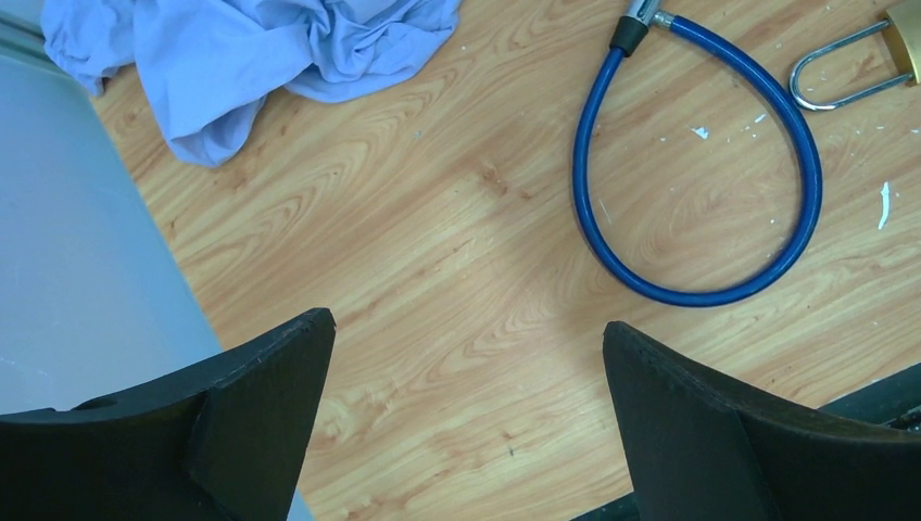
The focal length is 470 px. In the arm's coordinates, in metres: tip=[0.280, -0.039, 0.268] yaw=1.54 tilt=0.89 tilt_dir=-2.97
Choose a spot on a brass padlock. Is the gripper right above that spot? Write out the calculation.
Brass padlock: pixel (899, 24)
Spot straight below the gripper: (544, 287)
Gap right in the picture ≈ 0.239 m
Gap up in the picture ≈ 0.188 m
Picture right, in the arm's axes = (cos(yaw), sin(yaw)) = (cos(1.54), sin(1.54)) = (0.031, 1.000)
Picture up, in the arm's axes = (-sin(yaw), cos(yaw)) = (-1.000, 0.031)
Move = gap right * picture right + gap up * picture up = 0.239 * (0.031, 1.000) + 0.188 * (-1.000, 0.031) = (-0.181, 0.245) m
New position = tip + move = (0.280, -0.039) + (-0.181, 0.245) = (0.099, 0.206) m
Distance to move = sqrt((-0.181)^2 + 0.245^2) = 0.305 m
Lined up (within 0.02 m)? 0.305 >= 0.02, so no
